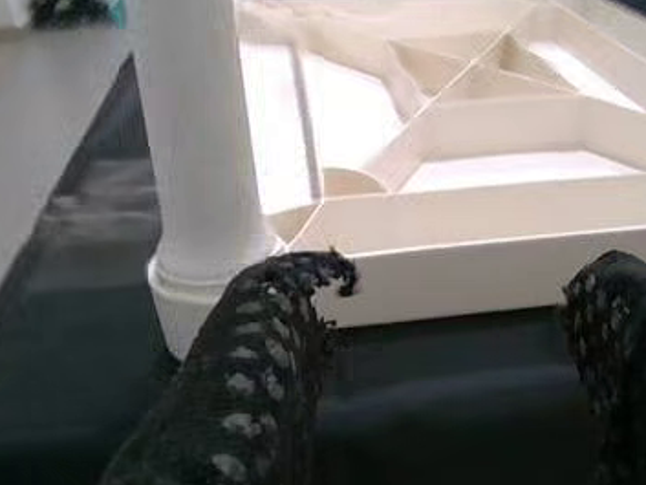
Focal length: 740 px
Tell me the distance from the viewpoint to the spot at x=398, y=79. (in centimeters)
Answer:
49.9
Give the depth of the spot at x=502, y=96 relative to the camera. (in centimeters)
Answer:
46.8
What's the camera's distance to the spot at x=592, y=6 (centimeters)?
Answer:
64.6
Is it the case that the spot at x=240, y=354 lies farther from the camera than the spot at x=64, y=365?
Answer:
no
